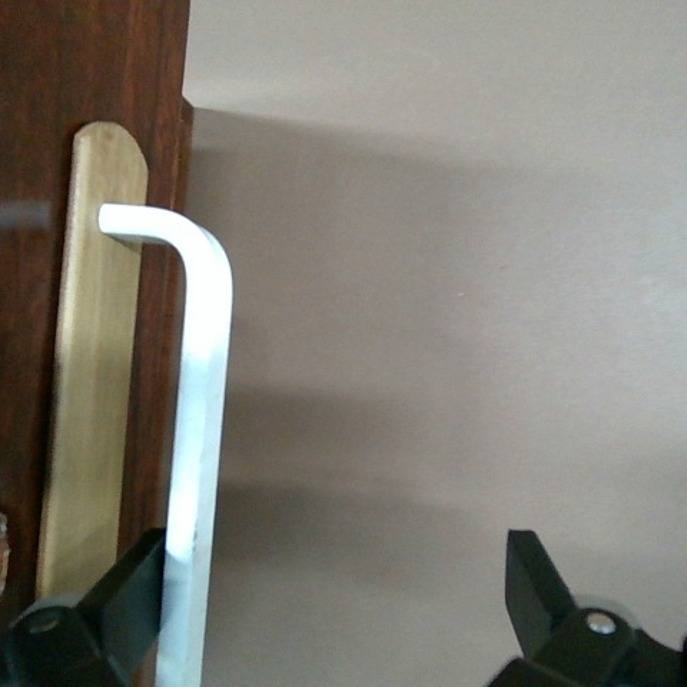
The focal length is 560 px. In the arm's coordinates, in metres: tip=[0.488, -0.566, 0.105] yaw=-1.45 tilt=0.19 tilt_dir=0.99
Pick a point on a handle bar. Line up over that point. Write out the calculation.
Handle bar: at (202, 430)
Spot straight below the gripper: (391, 480)
Offset right in the picture ≈ -0.027 m
Offset up in the picture ≈ 0.043 m
Picture right, in the arm's axes = (cos(yaw), sin(yaw)) = (cos(-1.45), sin(-1.45)) = (0.121, -0.993)
Picture up, in the arm's axes = (-sin(yaw), cos(yaw)) = (0.993, 0.121)
Move = offset right × picture right + offset up × picture up = -0.027 × (0.121, -0.993) + 0.043 × (0.993, 0.121) = (0.039, 0.032) m
New position = tip + move = (0.488, -0.566) + (0.039, 0.032) = (0.527, -0.534) m
Length of the move = √(0.039² + 0.032²) = 0.050 m
Lined up before moving (within 0.02 m)? 0.050 ≥ 0.02, so no
